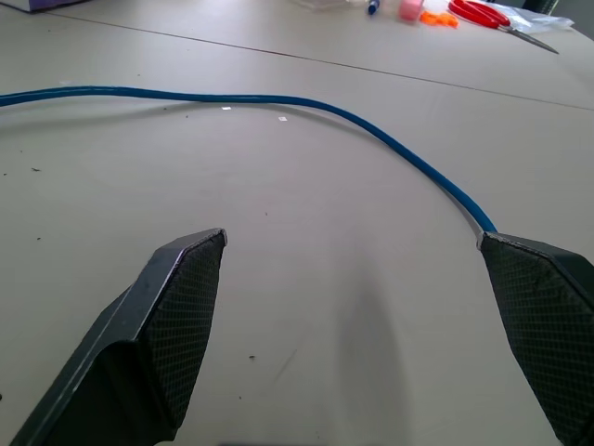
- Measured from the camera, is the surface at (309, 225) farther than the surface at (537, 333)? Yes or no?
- yes
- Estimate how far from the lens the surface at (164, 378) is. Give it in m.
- ~0.064 m
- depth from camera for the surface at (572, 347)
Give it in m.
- ~0.065 m
